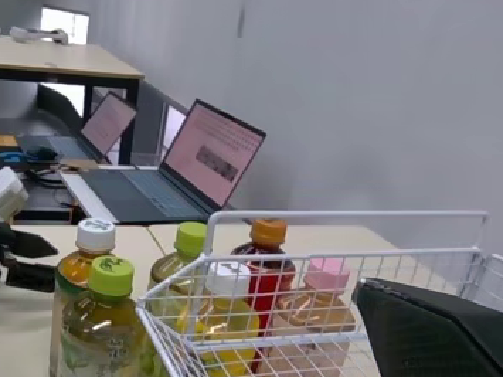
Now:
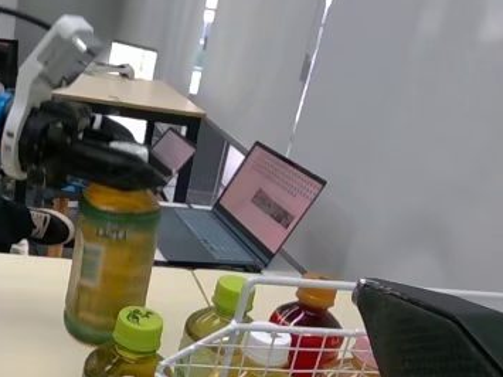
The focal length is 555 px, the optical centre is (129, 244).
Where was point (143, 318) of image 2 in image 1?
[115, 265]
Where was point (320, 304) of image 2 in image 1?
[272, 241]
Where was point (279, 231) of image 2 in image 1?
[225, 185]
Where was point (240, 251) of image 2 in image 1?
[188, 207]
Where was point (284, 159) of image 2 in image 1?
[224, 114]
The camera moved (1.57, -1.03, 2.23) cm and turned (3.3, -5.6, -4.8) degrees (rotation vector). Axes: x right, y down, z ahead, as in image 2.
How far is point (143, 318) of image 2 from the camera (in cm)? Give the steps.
Same point in image 1: (115, 265)
Lens distortion: small
Corrected for the turn = (115, 265) rotated by (-3.3, 5.6, 4.8) degrees = (166, 298)
Disparity in x = 166 − 143 = 23 px
Pixels from centre = 166 − 129 = 37 px
Depth = (focal length × move right − pixels from centre × move ahead) ÷ disparity = (555 × 1.57 − 37 × 2.23) ÷ 23 = (871.35 − 82.51) ÷ 23 = 788.84 ÷ 23 = 34.3 cm
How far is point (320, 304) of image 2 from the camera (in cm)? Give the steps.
Same point in image 1: (272, 241)
Lens distortion: small
Corrected for the turn = (272, 241) rotated by (-3.3, 5.6, 4.8) degrees = (330, 288)
Disparity in y = 288 − 304 = -16 px
Pixels from centre = 288 − 244 = 44 px
Depth = (focal length × move down − pixels from centre × move ahead) ÷ disparity = (555 × (-1.03) − 44 × 2.23) ÷ (-16) = (-571.65 − 98.12) ÷ (-16) = -669.77 ÷ (-16) = 41.9 cm
